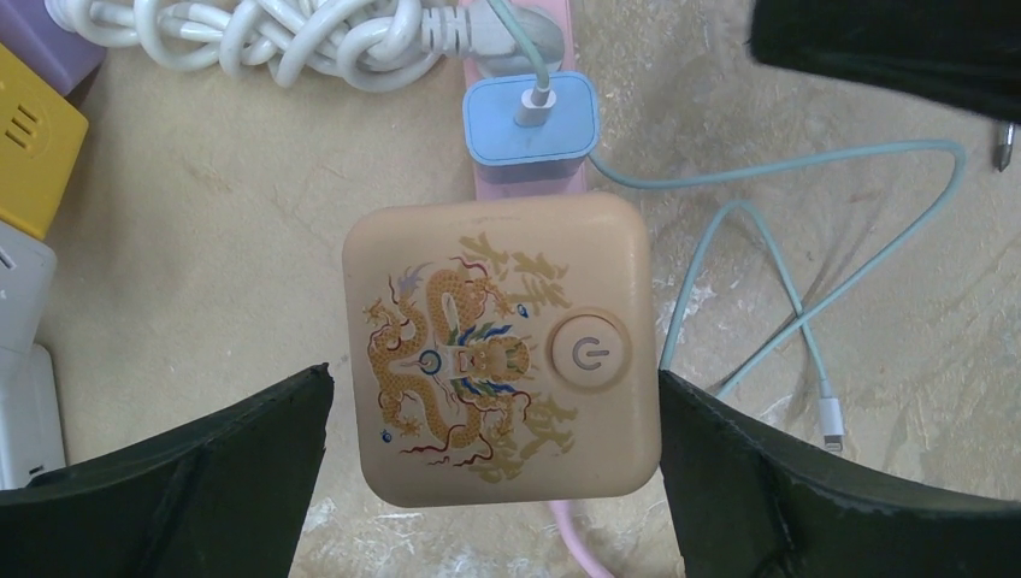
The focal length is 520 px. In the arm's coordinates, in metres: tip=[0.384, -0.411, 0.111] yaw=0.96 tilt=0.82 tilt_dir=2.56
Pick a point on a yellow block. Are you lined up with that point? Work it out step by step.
Yellow block: at (43, 125)
Where the gripper would land if it went straight down: (490, 378)
Gap right in the picture ≈ -0.171 m
Gap up in the picture ≈ 0.084 m
Picture right, in the arm's axes = (cos(yaw), sin(yaw)) = (cos(0.96), sin(0.96)) = (0.574, 0.819)
Picture up, in the arm's axes = (-sin(yaw), cos(yaw)) = (-0.819, 0.574)
Move = gap right × picture right + gap up × picture up = -0.171 × (0.574, 0.819) + 0.084 × (-0.819, 0.574) = (-0.167, -0.092) m
Goal = tip + move = (0.384, -0.411) + (-0.167, -0.092) = (0.217, -0.503) m
Length of the move = √((-0.167)² + (-0.092)²) = 0.191 m
Lined up (within 0.02 m)? 0.191 ≥ 0.02, so no
